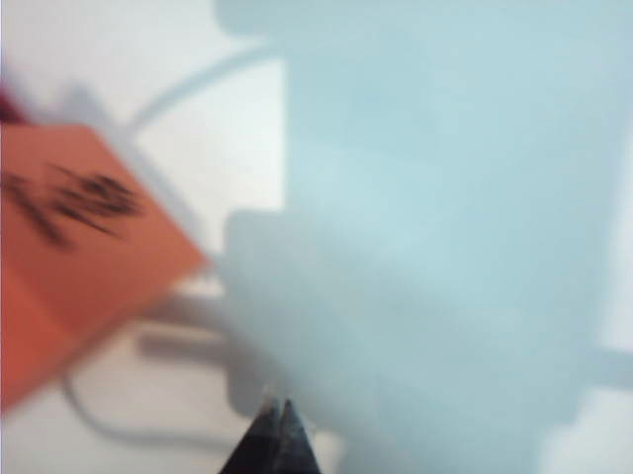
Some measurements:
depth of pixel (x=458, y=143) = 10.2 cm.
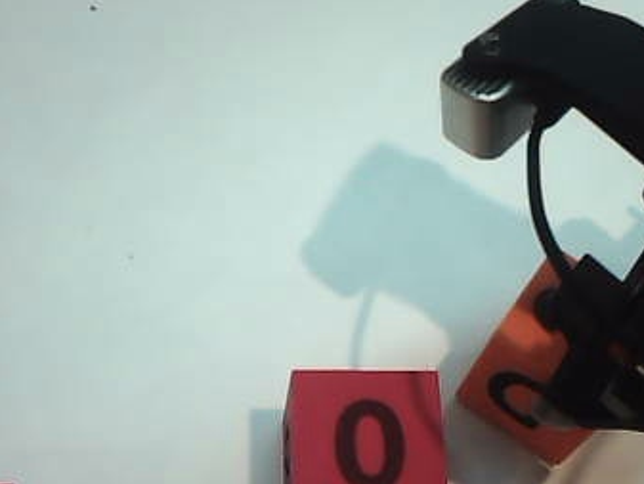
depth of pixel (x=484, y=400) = 32.8 cm.
